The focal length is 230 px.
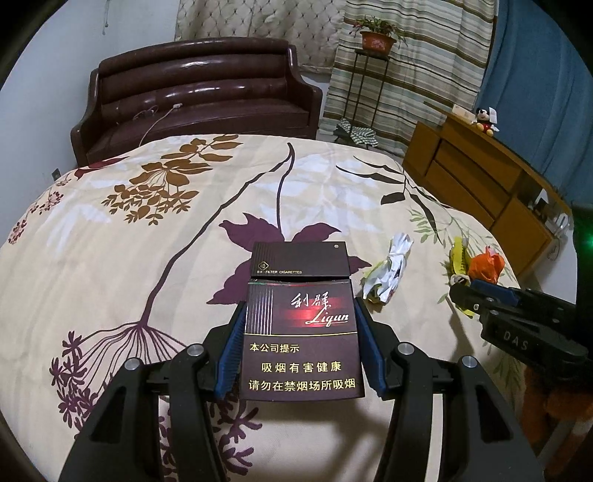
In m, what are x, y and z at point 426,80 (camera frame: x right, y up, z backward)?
(1.121, 1.501, -1.370)

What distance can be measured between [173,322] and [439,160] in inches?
69.20

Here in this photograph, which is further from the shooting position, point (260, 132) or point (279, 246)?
point (260, 132)

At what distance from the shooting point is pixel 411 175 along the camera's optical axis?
166.4 centimetres

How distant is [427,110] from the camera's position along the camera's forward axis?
5.078 ft

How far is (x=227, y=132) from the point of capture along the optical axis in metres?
1.338

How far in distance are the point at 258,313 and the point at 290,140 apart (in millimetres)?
386

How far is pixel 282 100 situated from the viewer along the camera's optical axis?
1697 mm

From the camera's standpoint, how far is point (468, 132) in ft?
3.242

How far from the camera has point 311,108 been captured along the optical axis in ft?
4.954

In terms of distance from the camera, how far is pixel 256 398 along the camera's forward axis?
0.080m

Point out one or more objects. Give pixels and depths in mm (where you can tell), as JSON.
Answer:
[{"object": "plush toy", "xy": [485, 118]}, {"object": "wooden cabinet", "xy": [481, 185], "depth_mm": 1008}, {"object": "potted plant", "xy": [378, 37]}, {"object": "brown leather sofa", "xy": [200, 96], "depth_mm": 1389}, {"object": "bed", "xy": [111, 259], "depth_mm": 152}, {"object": "dark cigarette pack", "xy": [302, 333], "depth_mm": 100}]

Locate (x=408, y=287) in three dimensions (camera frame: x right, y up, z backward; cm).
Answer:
(9.5, -3.4, -18.1)

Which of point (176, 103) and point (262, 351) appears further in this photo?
point (176, 103)

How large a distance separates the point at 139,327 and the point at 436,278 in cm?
25.6

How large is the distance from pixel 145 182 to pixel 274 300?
0.811ft

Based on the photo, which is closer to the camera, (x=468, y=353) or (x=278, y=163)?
(x=468, y=353)

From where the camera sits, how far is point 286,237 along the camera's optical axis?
19.9cm
